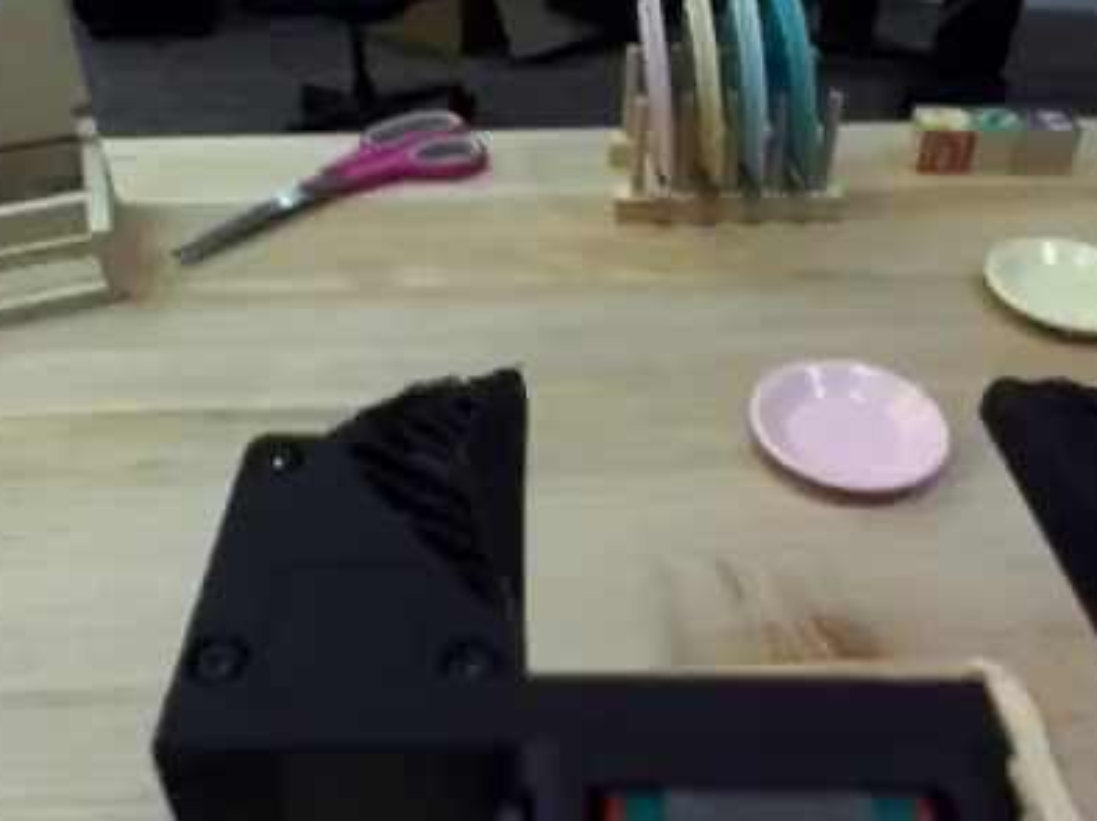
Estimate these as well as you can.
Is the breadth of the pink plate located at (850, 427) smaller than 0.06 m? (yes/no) No
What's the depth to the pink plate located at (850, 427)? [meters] 0.425 m
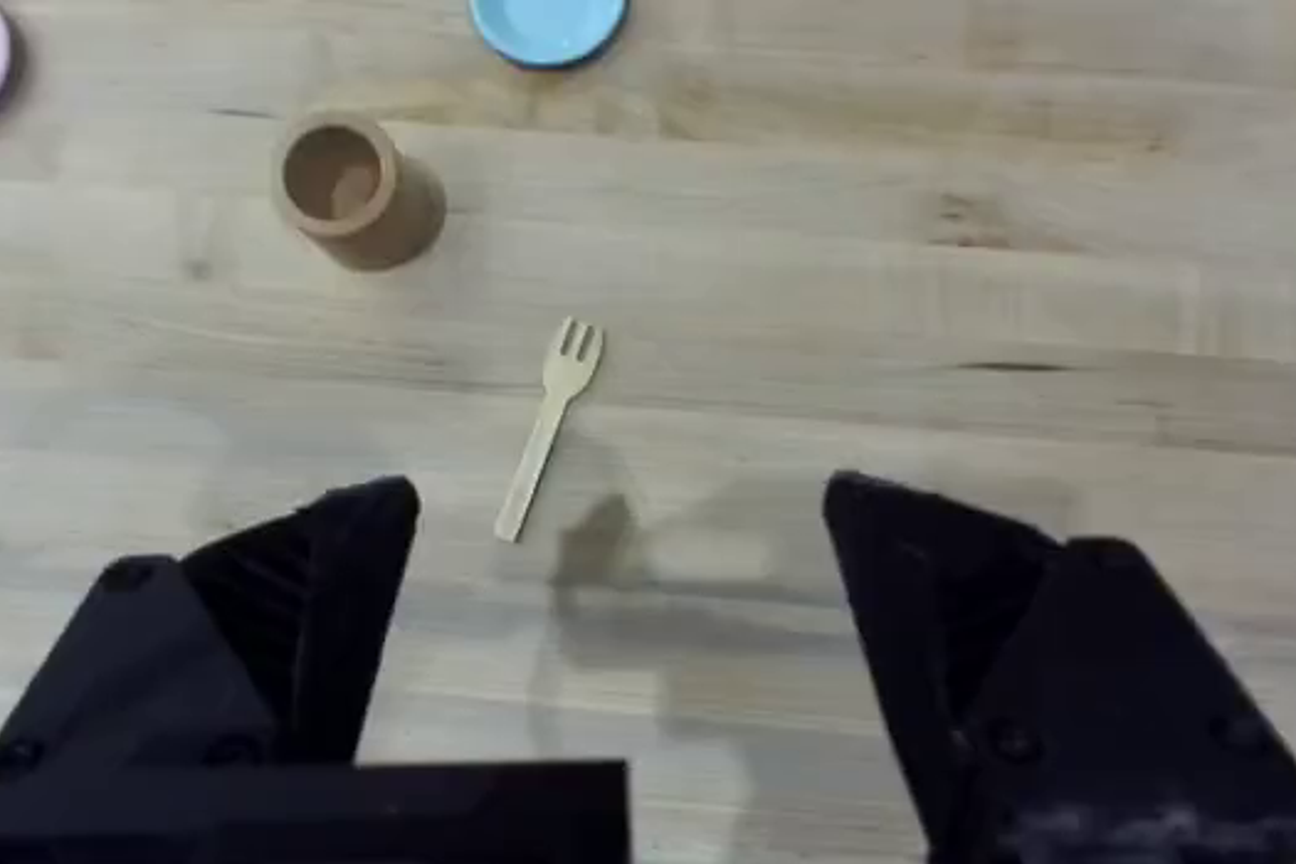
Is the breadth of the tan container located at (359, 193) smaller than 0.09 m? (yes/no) Yes
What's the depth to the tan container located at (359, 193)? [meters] 0.434 m
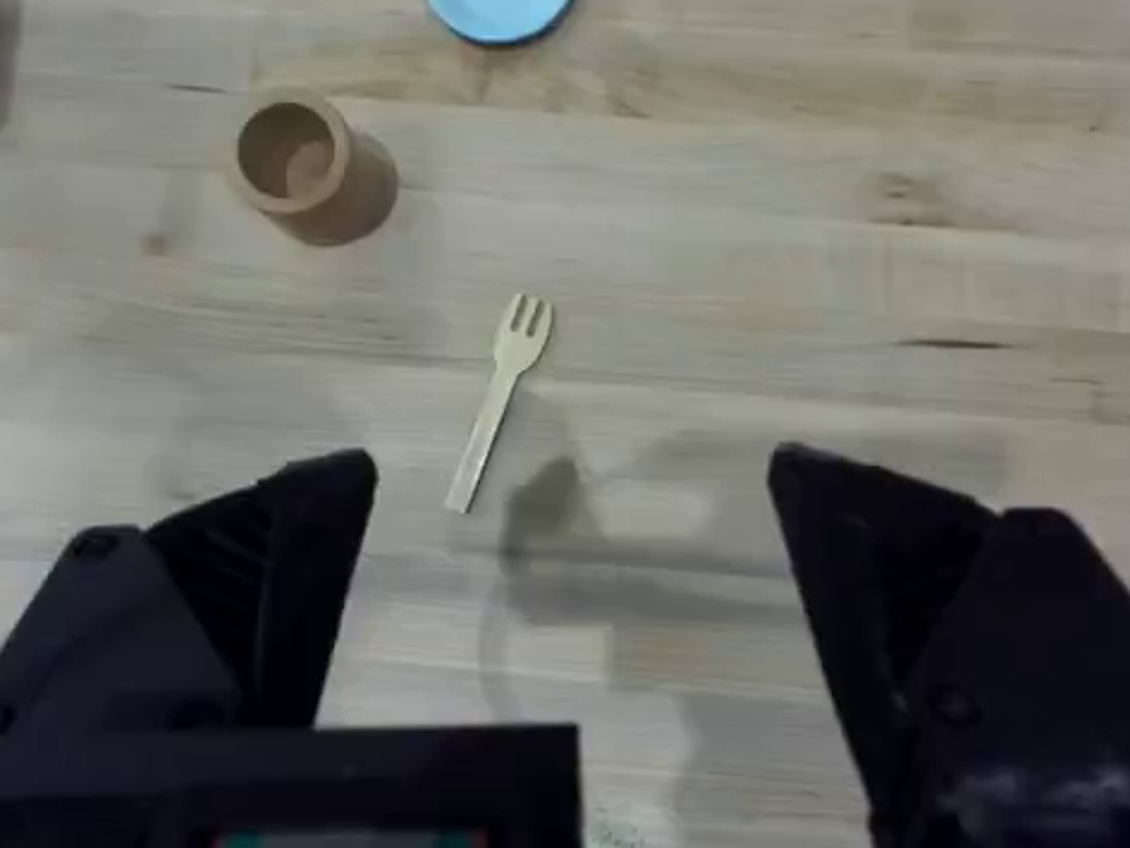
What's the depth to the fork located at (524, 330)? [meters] 0.434 m
